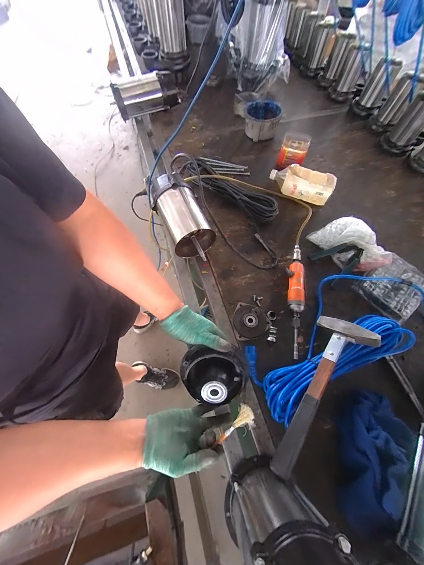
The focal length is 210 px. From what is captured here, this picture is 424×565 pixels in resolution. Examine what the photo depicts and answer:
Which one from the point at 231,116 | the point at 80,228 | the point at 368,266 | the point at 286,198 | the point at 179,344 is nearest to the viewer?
the point at 80,228

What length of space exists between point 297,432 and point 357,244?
0.52 metres

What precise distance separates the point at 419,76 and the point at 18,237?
4.237 feet

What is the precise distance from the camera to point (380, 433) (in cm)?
38.8

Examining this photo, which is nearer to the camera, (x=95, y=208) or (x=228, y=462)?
(x=95, y=208)

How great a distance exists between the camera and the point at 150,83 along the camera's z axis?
86.5 cm

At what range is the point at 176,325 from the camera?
0.40 m

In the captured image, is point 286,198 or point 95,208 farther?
point 286,198

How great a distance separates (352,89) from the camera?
1.01 metres

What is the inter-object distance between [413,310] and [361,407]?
0.32 meters

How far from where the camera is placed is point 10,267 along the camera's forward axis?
19.1 centimetres

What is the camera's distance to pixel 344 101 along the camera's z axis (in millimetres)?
996

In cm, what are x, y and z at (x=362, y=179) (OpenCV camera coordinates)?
(57.3, -39.2, 78.6)

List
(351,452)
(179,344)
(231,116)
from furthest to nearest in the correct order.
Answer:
(179,344), (231,116), (351,452)

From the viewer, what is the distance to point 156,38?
1068 mm

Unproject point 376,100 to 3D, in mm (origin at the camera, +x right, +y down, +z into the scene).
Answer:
(747, -827, 941)

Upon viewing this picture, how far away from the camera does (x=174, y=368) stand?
1.25m

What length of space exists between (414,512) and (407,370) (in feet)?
0.87

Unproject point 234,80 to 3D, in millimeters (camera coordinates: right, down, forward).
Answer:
(117, -1073, 1098)

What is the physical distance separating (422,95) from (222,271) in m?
0.94

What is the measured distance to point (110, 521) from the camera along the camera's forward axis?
1.664 ft

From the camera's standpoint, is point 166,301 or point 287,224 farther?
point 287,224

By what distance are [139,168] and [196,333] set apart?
232.6 centimetres
